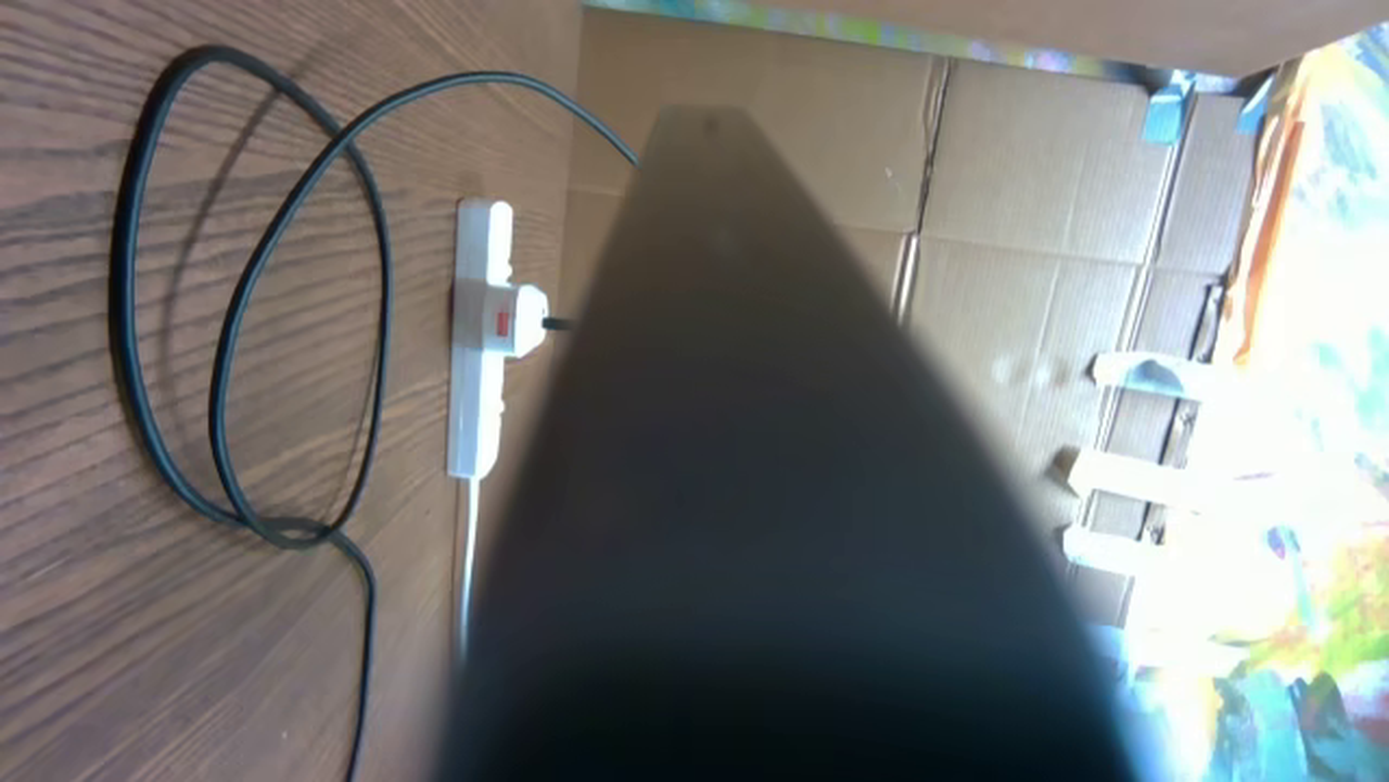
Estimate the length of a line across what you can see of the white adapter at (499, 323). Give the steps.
Physical size: about 19.5 cm
Endpoints: (495, 460), (503, 204)
Apparent size = sqrt((503 - 495)^2 + (460 - 204)^2) = 256 px
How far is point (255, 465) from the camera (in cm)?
28.3
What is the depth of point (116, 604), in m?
0.219
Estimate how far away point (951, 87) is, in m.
0.864
